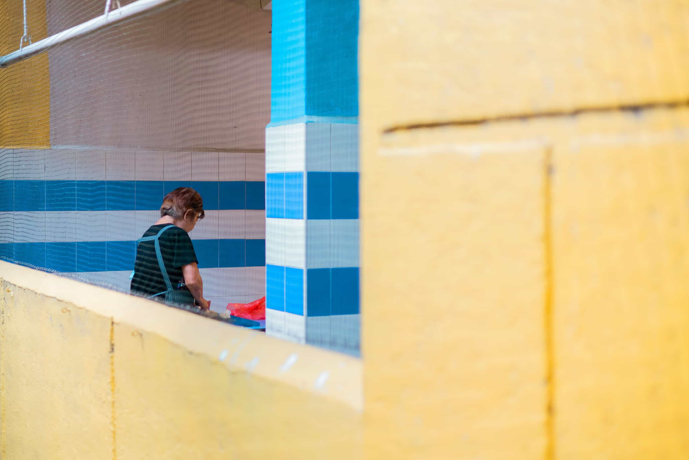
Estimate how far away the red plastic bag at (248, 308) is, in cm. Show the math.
Edge pixels: (226, 309), (265, 301)
Real size ≈ 21.6 cm
Size in the image = √((265 − 226)² + (309 − 301)²) = 40 px
Focal length ≈ 670 px
Distance from the camera = focal length × real size / size in the image = 670 × 21.6 / 40 = 361.8 cm
